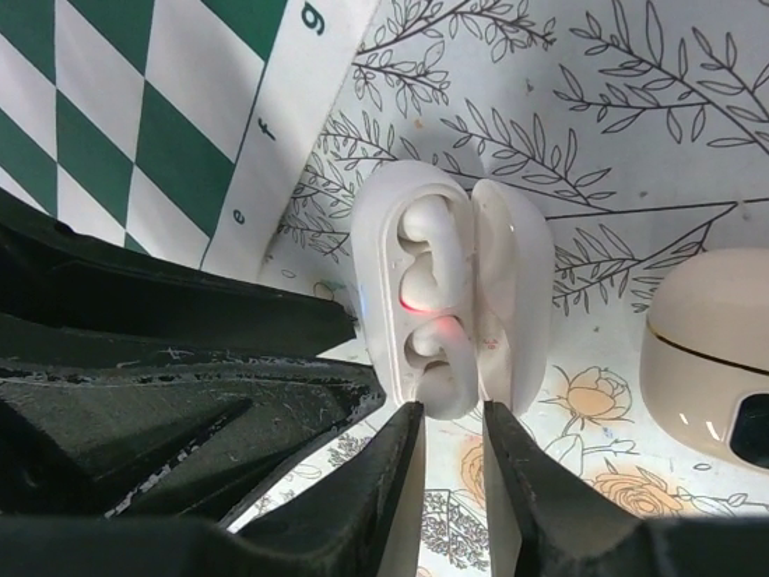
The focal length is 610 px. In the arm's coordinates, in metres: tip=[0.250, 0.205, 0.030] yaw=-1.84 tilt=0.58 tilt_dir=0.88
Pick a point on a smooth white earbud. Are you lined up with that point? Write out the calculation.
Smooth white earbud: pixel (448, 384)
Where the gripper would land: (452, 416)
Offset right in the picture: about -0.002 m
Offset up in the picture: about 0.010 m
Picture right, in the arm's axes = (cos(yaw), sin(yaw)) = (cos(-1.84), sin(-1.84)) = (-0.266, -0.964)
Picture up, in the arm's axes = (-sin(yaw), cos(yaw)) = (0.964, -0.266)
Move = offset right * picture right + offset up * picture up = -0.002 * (-0.266, -0.964) + 0.010 * (0.964, -0.266) = (0.010, -0.001) m
Goal = tip + move = (0.250, 0.205) + (0.010, -0.001) = (0.260, 0.204) m
Distance to move = sqrt(0.010^2 + (-0.001)^2) = 0.010 m
Lined up (within 0.02 m)? 0.010 < 0.02, so yes
